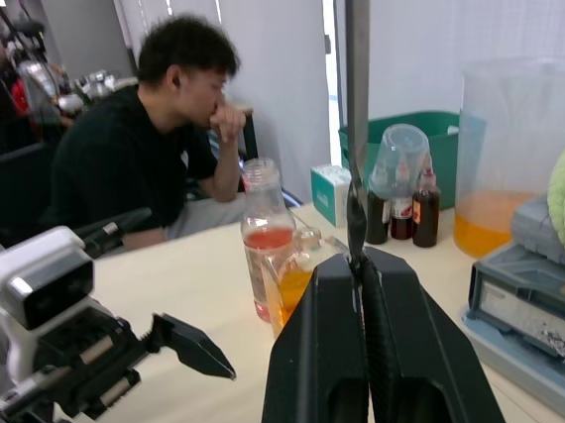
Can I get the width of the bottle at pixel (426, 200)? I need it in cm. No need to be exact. about 4 cm
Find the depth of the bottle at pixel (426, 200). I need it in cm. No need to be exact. about 59 cm
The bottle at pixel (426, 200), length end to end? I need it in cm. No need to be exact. about 15 cm
